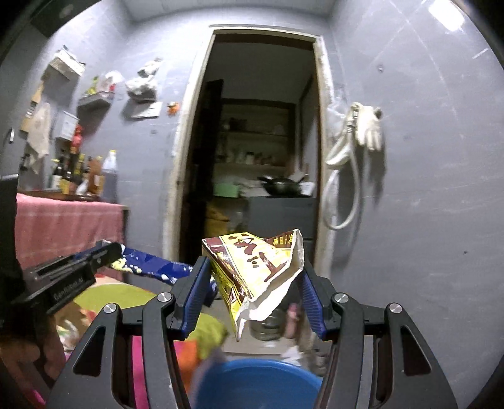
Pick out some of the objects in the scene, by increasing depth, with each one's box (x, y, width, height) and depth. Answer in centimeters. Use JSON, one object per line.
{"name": "white glove", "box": [355, 104, 28, 47], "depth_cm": 54.5}
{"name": "clear plastic bottle", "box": [101, 150, 17, 53], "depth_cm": 65.6}
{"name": "white hose", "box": [322, 127, 39, 104], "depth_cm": 70.4}
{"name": "white plastic bag", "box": [125, 76, 33, 26], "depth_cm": 71.8}
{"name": "white plastic bag", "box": [137, 57, 25, 21], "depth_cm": 73.6}
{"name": "pink bottle", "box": [284, 303, 14, 36], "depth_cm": 96.3}
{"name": "black wok", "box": [258, 176, 43, 21], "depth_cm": 138.2}

